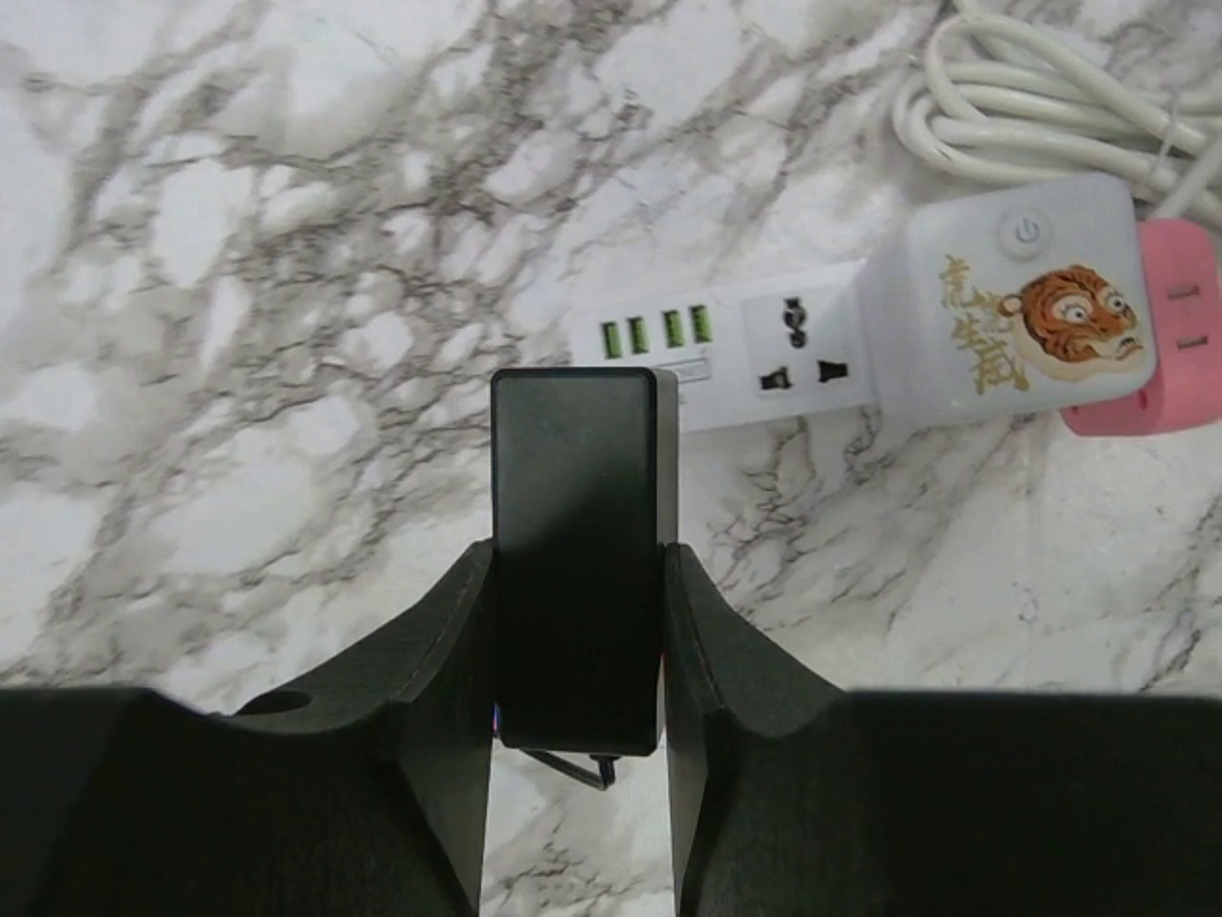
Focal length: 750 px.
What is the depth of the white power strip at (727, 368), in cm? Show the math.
Real size ≈ 4.7 cm
Endpoints: (714, 288), (736, 424)
Size in the image = sqrt((736 - 714)^2 + (424 - 288)^2) = 138 px
Depth = focal length * real size / size in the image = 750 * 4.7 / 138 = 25.5 cm
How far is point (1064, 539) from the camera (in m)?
0.27
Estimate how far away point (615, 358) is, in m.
0.26
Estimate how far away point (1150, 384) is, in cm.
19.4
